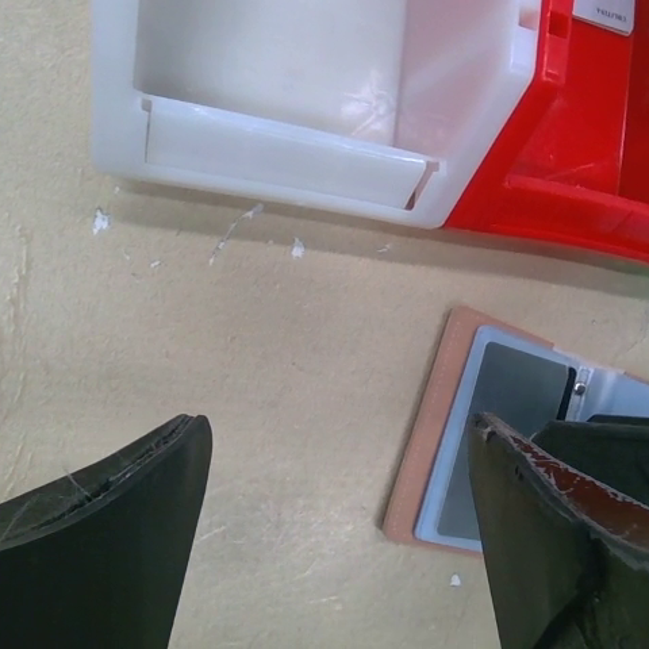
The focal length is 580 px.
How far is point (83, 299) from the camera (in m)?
0.200
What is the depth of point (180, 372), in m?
0.214
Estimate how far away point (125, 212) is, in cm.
20.4
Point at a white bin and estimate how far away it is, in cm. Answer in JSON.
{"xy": [327, 104], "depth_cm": 22.8}
